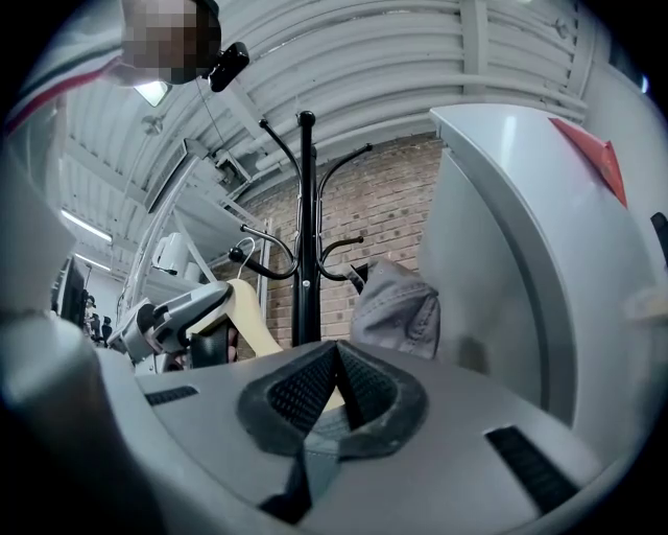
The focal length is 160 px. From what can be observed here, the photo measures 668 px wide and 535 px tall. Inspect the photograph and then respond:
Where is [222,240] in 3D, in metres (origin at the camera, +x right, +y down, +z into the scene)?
(-0.809, -0.172, 0.988)

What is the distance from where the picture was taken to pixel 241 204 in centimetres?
148.7

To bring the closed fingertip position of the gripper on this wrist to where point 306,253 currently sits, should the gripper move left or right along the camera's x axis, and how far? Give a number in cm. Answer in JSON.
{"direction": "left", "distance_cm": 4.5}

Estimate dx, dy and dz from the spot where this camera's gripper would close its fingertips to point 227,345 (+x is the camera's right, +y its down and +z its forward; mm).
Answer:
(-124, 44, 50)

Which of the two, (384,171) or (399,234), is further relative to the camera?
(384,171)

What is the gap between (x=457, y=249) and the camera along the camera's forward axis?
25.5 cm

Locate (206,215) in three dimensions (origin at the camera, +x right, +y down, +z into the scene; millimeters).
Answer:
(-740, -280, 734)

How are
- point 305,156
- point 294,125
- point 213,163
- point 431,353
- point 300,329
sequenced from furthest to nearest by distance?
point 213,163 → point 294,125 → point 300,329 → point 305,156 → point 431,353

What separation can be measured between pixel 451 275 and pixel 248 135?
1.86 meters

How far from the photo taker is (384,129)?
93.0 cm

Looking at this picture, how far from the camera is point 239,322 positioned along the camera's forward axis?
16.1 centimetres

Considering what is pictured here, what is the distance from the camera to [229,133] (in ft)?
3.49

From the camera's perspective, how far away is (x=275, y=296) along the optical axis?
91.7 cm

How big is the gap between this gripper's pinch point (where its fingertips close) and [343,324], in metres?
0.66

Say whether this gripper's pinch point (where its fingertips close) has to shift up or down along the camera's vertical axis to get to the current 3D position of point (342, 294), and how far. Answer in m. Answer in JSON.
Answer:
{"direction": "down", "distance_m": 0.093}

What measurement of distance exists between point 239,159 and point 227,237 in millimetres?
832

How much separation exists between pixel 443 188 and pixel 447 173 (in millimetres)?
37

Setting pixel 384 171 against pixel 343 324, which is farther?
pixel 384 171

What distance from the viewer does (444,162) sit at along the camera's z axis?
0.22 metres

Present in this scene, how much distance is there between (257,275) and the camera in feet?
3.40

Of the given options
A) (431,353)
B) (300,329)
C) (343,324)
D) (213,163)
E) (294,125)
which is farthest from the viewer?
(213,163)

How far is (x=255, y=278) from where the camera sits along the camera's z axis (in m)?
1.03

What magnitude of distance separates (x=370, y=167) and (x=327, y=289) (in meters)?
0.89

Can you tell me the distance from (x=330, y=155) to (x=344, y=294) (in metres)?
1.15

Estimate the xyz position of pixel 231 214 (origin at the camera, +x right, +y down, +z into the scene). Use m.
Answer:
(-0.593, -0.285, 0.781)

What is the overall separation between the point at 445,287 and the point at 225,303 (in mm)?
457

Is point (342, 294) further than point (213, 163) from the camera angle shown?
No
